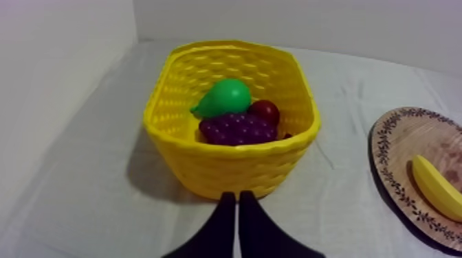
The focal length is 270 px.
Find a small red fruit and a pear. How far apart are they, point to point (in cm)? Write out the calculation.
Small red fruit: pixel (265, 110), depth ~ 38.4 cm
Pear: pixel (223, 97), depth ~ 39.6 cm
Gap across the image ~ 6.3 cm
Depth gap = 39.6 - 38.4 = 1.2 cm
Straight-line distance = sqrt(gap across the image**2 + depth gap**2) = sqrt(6.3**2 + 1.2**2) = 6.4 cm
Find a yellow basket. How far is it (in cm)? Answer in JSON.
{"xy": [206, 171], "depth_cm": 26.0}
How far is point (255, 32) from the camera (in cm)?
64.6
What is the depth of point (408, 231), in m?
0.260
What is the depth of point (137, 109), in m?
0.462
